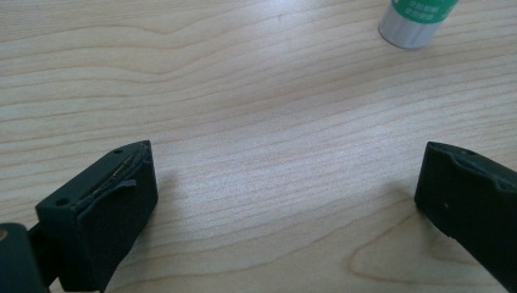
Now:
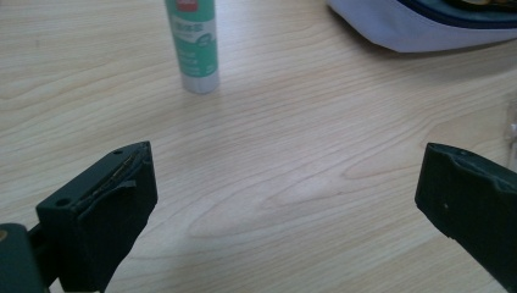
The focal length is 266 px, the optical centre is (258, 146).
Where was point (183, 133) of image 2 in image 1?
[395, 102]
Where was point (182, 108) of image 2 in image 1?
[386, 66]
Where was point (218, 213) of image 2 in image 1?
hidden
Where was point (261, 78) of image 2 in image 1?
[492, 34]
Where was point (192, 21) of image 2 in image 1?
out of view
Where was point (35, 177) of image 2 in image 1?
[212, 139]
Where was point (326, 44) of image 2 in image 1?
out of view
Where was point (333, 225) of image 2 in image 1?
out of view
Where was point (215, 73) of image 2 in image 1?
[444, 20]
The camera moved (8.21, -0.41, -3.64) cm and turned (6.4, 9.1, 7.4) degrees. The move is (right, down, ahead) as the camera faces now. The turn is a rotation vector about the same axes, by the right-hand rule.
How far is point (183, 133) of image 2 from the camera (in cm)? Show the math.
Same point in image 1: (395, 102)
Lens distortion: small
With the camera's turn undone = (395, 102) rotated by (-6.4, -9.1, -7.4) degrees = (339, 121)
Shift in x = 339 - 183 = 156 px
Pixels from centre = 339 - 258 = 81 px
Depth = (focal length * move right - pixels from centre * move ahead) / shift = (266 * 8.21 - 81 * (-3.64)) / 156 = (2183.86 - (-294.84)) / 156 = 2478.7 / 156 = 15.9 cm
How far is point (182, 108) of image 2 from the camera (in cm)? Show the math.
Same point in image 1: (386, 66)
Lens distortion: small
With the camera's turn undone = (386, 66) rotated by (-6.4, -9.1, -7.4) degrees = (326, 89)
Shift in x = 326 - 182 = 144 px
Pixels from centre = 326 - 258 = 68 px
Depth = (focal length * move right - pixels from centre * move ahead) / shift = (266 * 8.21 - 68 * (-3.64)) / 144 = (2183.86 - (-247.52)) / 144 = 2431.38 / 144 = 16.9 cm
